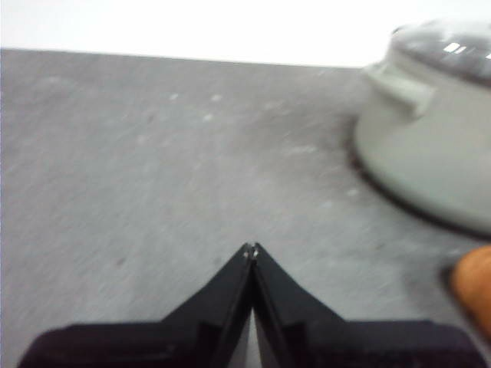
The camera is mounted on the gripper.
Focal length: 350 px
How much does the wrist need to advance for the fingertips to be even with the potato at (477, 295)? Round it.
The forward distance from the fingertips along the tool axis to the potato at (477, 295) is 3 inches.

How much does the wrist need to advance for the fingertips to be even with the pot at (437, 145)? Round it.
The forward distance from the fingertips along the tool axis to the pot at (437, 145) is 7 inches.

Find the left/right offset of the pot at (437, 145) relative to the tips of the gripper. Round it.
To line the gripper up with the pot at (437, 145), it needs to move 6 inches right.

Aligning with the potato at (477, 295). Lateral correction? Vertical correction? Round it.
In the plane perpendicular to the gripper's axis, the tool must move to align with the potato at (477, 295) by 6 inches right and 3 inches down.

